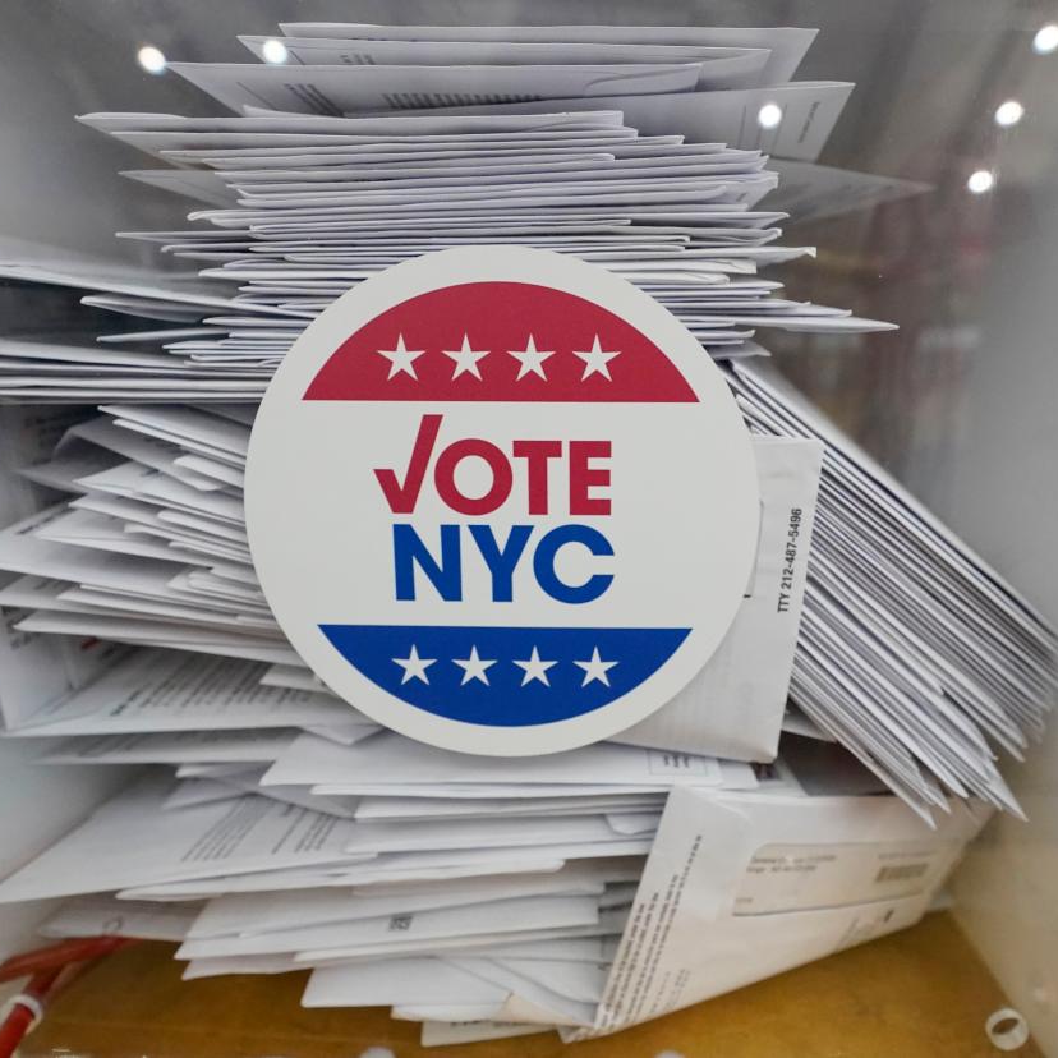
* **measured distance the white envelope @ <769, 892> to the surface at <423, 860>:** 14.8 centimetres
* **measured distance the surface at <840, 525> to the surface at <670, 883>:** 16.0 centimetres
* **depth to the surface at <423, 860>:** 38.9 centimetres
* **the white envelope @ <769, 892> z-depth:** 39.6 centimetres
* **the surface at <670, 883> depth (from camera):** 37.7 centimetres
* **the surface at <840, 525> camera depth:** 37.6 centimetres
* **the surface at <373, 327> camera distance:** 35.0 centimetres
